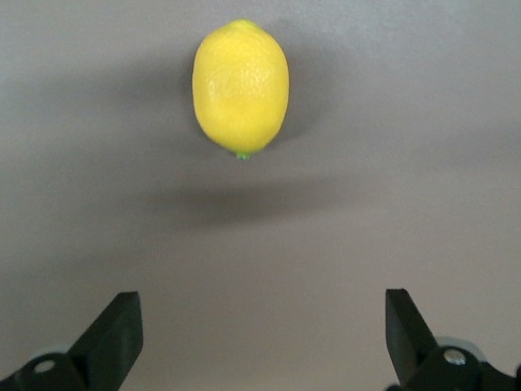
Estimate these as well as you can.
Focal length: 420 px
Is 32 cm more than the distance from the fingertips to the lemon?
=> Yep
